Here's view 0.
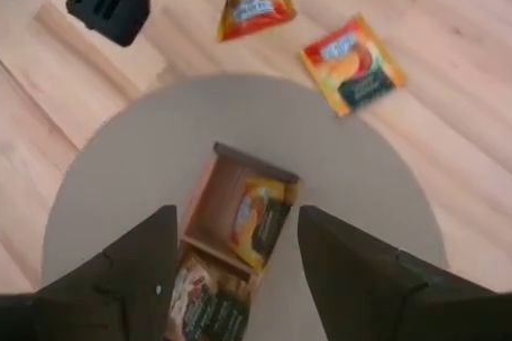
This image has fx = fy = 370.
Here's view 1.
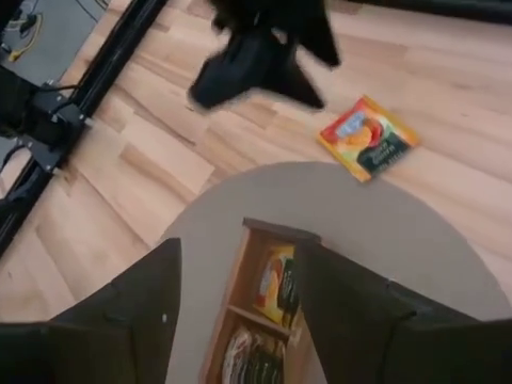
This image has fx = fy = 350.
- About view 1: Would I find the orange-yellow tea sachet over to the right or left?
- right
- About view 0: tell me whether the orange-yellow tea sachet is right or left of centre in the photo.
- right
